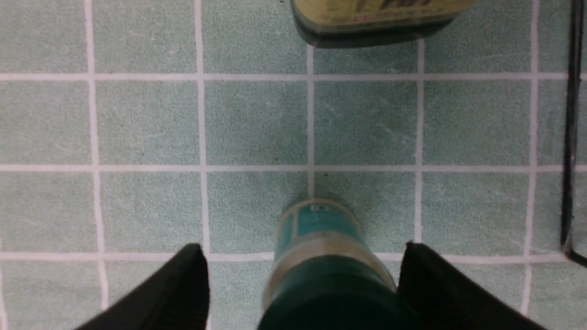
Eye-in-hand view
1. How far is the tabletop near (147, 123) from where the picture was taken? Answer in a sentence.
The tabletop near (147, 123) sits about 7.6 in away.
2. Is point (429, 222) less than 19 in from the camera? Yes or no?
yes
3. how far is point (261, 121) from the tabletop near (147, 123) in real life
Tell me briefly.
2.1 in
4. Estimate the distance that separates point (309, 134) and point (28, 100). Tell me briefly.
Best guess: 5.1 in.
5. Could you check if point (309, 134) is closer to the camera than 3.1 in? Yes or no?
no
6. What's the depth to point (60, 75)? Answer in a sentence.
The depth is 7.5 in.
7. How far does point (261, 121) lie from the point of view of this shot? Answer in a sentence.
Point (261, 121) sits about 7.5 in away.
